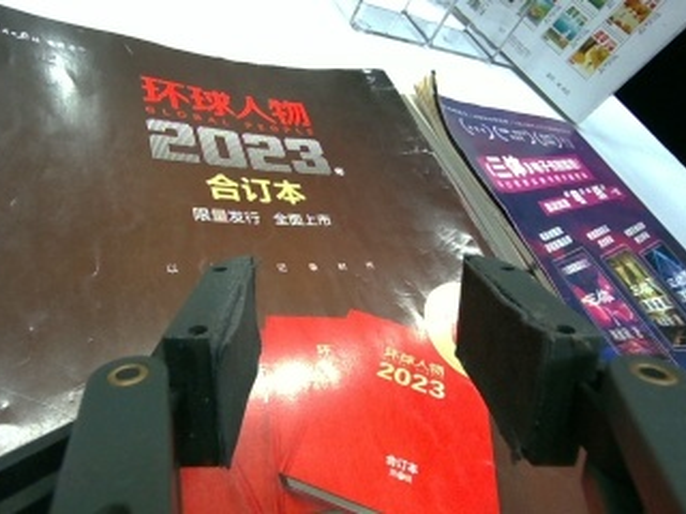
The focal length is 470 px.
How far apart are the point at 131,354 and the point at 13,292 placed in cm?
3.4

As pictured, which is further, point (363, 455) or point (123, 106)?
point (123, 106)

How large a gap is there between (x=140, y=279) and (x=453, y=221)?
0.145 metres

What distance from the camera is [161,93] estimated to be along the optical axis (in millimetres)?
192

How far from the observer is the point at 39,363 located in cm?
11.1

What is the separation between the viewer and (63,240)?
0.437 feet

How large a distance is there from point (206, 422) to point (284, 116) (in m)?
0.178

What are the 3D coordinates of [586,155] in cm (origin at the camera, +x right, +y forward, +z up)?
(17.8, 34.8, 7.5)

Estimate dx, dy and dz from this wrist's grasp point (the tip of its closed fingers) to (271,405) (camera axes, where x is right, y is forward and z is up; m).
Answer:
(-0.025, 0.020, -0.035)

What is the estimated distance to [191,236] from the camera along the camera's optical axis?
156 millimetres

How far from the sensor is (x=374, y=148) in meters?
0.237

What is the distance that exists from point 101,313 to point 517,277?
0.107 m

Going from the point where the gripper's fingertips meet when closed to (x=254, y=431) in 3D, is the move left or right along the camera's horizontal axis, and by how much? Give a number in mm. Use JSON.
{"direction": "left", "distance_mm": 29}

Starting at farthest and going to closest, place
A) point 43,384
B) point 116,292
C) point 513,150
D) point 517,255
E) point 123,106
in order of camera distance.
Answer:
point 513,150 > point 517,255 > point 123,106 > point 116,292 > point 43,384

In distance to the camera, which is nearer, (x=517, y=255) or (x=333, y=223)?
(x=333, y=223)

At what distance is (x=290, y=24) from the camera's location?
290mm

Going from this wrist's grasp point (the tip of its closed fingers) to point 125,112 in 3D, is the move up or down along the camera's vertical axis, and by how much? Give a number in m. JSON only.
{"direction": "up", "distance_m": 0.064}

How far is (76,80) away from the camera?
0.570ft

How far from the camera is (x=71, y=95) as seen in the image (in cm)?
16.8

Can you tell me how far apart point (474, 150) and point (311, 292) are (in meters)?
0.151

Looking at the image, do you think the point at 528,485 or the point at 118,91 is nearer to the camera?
the point at 528,485

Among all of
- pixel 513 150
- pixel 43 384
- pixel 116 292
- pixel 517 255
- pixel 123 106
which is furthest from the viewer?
pixel 513 150

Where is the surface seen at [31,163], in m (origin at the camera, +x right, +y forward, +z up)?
(-0.099, 0.143, 0.030)

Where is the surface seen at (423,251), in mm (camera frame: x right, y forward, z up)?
(35, 205, 2)

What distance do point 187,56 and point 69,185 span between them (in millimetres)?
102

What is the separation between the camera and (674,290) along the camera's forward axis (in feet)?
0.896

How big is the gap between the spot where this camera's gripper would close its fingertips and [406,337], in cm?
6.5
